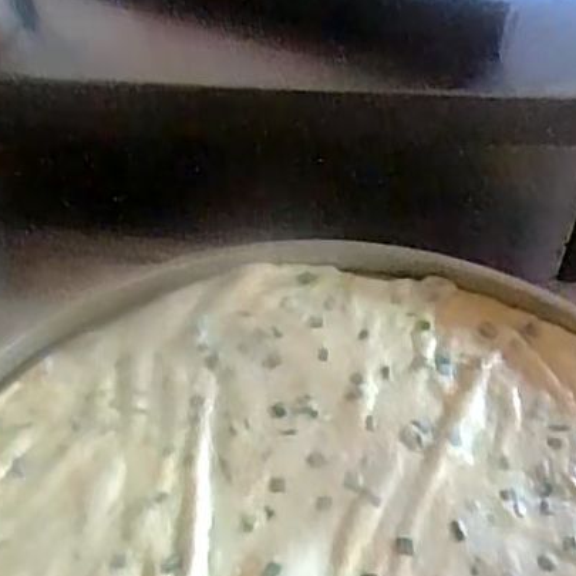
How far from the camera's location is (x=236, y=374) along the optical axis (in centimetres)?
54.9

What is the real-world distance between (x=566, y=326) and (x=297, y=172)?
24.4 cm

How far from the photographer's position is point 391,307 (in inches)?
22.57

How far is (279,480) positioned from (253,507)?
0.87 inches

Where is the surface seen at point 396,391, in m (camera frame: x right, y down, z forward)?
(0.069, 0.066, 0.537)

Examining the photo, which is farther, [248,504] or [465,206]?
[465,206]

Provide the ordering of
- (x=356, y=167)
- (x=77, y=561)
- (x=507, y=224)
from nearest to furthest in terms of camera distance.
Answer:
(x=77, y=561), (x=356, y=167), (x=507, y=224)

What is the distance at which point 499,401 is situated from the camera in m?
0.528

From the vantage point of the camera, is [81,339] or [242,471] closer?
[242,471]

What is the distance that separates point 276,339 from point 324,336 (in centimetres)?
3.3

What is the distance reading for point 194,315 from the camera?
1.888 feet

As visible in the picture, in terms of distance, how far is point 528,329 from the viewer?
0.556 metres

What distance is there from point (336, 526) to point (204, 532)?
77 millimetres

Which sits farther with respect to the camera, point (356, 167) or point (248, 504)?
point (356, 167)

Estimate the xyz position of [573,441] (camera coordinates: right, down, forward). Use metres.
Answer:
(0.173, 0.092, 0.513)

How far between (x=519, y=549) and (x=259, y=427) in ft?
0.548

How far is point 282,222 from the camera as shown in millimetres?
726

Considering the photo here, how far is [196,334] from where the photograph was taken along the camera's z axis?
566 mm

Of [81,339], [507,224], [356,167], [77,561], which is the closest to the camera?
[77,561]

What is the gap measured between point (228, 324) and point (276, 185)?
0.536 ft

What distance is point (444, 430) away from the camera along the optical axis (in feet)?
1.704

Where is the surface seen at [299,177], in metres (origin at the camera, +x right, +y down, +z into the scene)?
(0.009, -0.091, 0.678)

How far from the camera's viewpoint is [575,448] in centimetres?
51.0
